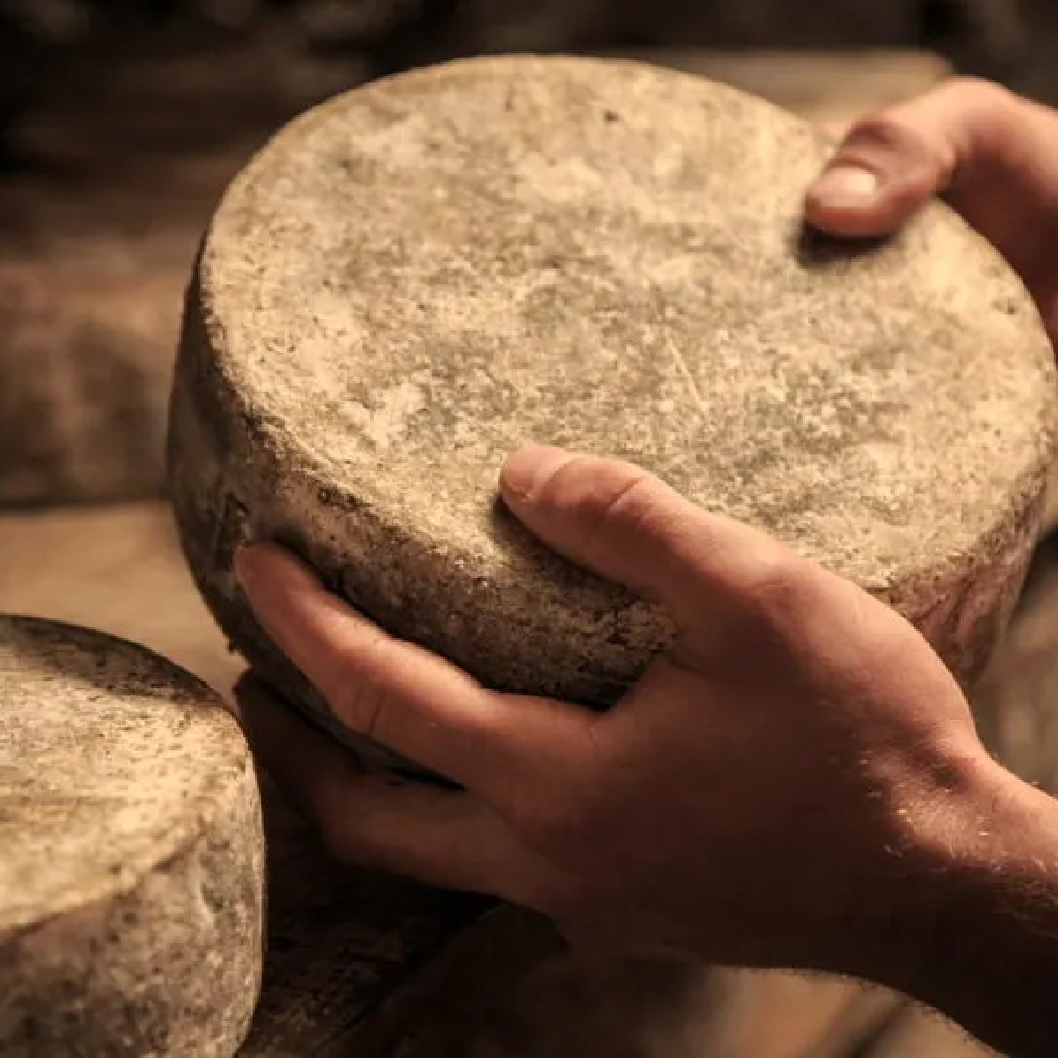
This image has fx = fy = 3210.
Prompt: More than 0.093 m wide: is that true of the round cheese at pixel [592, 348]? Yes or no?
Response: Yes

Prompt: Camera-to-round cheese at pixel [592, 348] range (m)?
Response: Approximately 0.762 m

